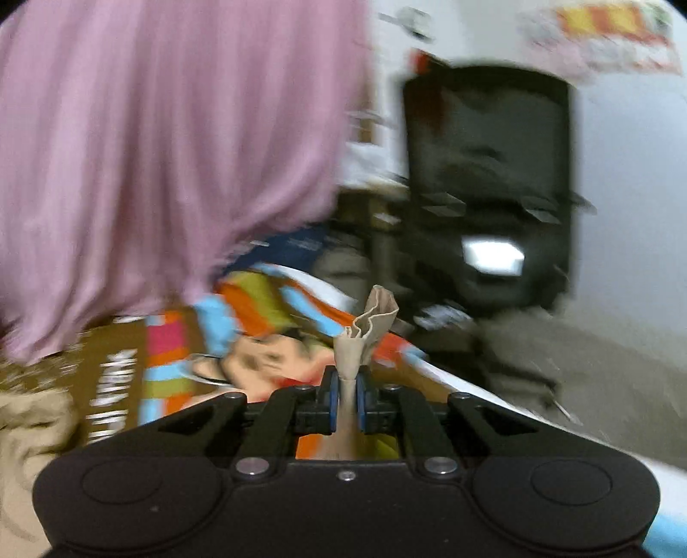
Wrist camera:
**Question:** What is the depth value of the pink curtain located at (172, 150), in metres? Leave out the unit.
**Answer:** 0.896

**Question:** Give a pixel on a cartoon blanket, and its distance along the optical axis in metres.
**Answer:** (258, 344), 0.616 m

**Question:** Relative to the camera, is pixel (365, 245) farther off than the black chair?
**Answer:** Yes

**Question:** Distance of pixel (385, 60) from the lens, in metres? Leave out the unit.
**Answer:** 1.267

